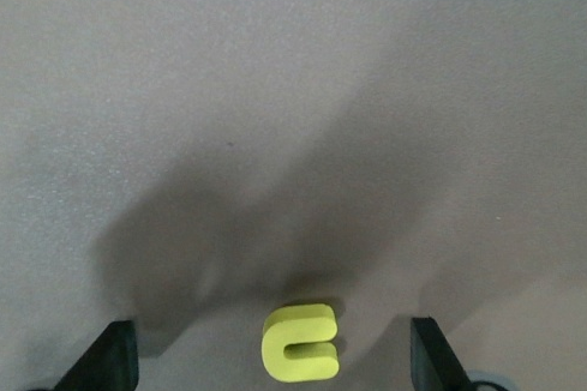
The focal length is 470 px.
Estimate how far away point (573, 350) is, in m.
0.160
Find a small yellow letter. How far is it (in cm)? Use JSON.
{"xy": [298, 355], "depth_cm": 14.7}
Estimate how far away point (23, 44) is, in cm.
12.6
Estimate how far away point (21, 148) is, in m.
0.133
